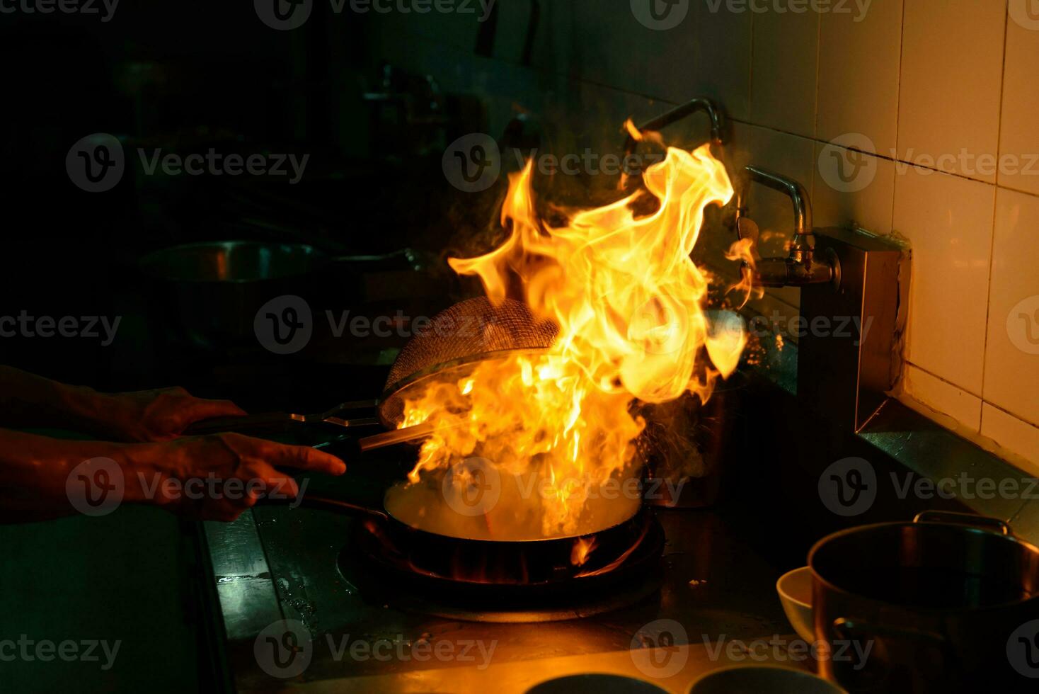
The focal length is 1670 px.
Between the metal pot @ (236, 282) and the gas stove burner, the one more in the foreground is the gas stove burner.
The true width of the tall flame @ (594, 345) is 31 cm.
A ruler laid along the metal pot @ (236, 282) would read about 40 cm.
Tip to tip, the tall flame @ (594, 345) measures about 48 cm.
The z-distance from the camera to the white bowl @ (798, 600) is 148 cm.
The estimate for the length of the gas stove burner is 31 cm.
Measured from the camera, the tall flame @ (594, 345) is 180 cm away.
